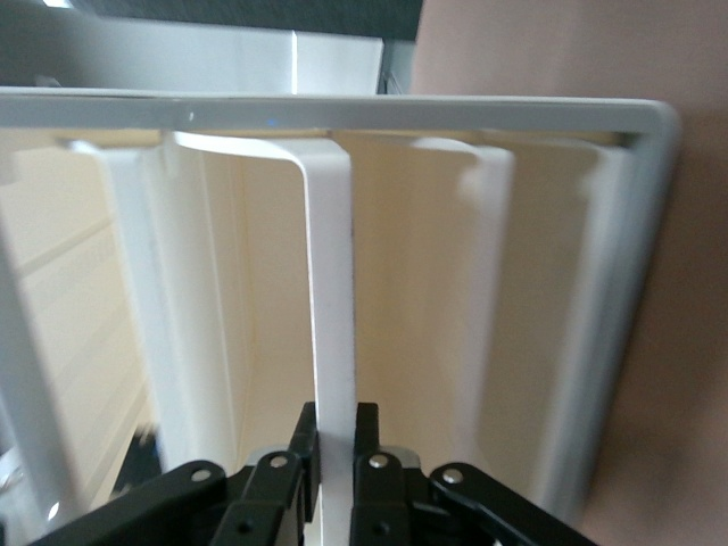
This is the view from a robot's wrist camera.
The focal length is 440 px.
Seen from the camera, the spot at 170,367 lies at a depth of 183 millimeters.
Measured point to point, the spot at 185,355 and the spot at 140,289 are 40 millimeters apart.
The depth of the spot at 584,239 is 212 millimeters.
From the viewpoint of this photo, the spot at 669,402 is 199 millimeters away.
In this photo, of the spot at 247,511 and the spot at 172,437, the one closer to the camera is the spot at 247,511.
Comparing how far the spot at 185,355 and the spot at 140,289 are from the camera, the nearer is the spot at 140,289.
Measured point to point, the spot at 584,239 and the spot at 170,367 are 198 millimeters apart.
